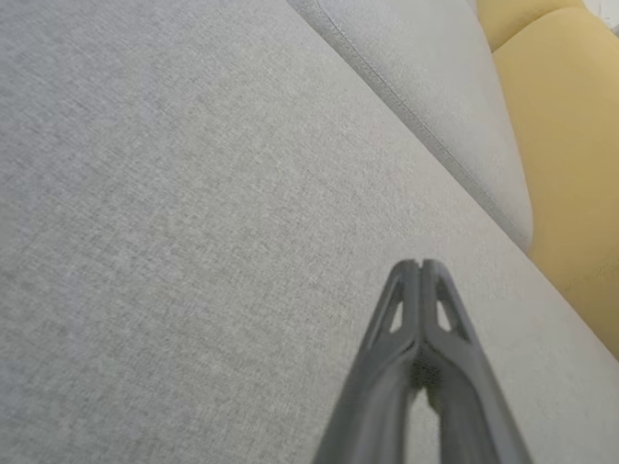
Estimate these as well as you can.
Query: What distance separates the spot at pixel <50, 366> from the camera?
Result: ~146 millimetres
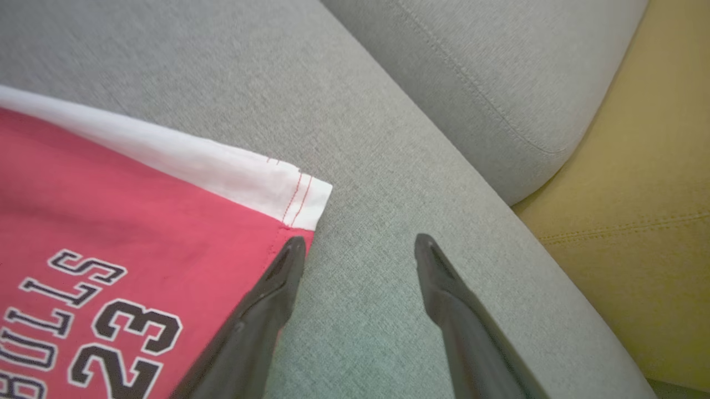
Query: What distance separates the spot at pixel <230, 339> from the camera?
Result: ~63 millimetres
